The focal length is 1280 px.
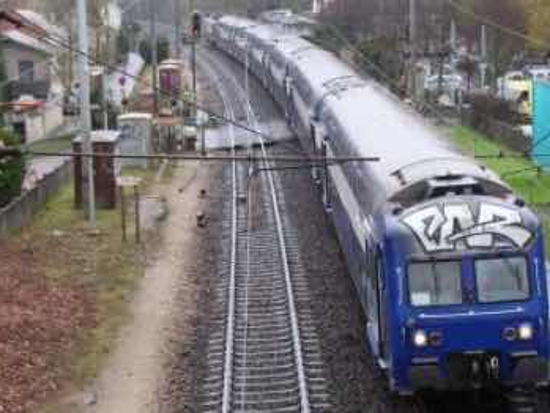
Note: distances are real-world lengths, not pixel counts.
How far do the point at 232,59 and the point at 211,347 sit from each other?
59582mm

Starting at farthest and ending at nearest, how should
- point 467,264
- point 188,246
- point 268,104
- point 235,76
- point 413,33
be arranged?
point 235,76, point 268,104, point 413,33, point 188,246, point 467,264

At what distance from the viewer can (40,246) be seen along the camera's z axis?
29191mm

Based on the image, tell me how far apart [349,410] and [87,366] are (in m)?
5.00

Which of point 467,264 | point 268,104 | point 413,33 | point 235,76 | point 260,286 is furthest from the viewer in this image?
point 235,76

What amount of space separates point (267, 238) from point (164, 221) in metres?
3.97

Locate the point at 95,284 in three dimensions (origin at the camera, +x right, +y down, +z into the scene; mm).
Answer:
(-3549, 1542, 25395)

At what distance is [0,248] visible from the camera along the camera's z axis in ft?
93.9

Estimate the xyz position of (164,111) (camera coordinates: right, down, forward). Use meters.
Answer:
(-4.38, -3.79, 51.00)

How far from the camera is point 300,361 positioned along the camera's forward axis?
19153 millimetres

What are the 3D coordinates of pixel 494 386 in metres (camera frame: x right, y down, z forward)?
(2.70, 2.22, 15.71)

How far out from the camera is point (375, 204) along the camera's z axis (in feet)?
58.1

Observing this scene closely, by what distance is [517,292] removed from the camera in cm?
1551

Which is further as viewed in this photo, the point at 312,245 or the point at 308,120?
the point at 308,120

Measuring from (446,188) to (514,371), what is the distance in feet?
8.12

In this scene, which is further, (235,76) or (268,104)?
(235,76)

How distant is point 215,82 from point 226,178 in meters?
29.4

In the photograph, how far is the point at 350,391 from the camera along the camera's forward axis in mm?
17682

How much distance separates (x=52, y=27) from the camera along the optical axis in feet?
232

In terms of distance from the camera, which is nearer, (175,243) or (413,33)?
(175,243)

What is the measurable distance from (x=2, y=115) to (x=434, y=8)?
27.8 m

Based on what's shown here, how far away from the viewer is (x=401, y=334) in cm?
1544

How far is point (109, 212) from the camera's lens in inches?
1342
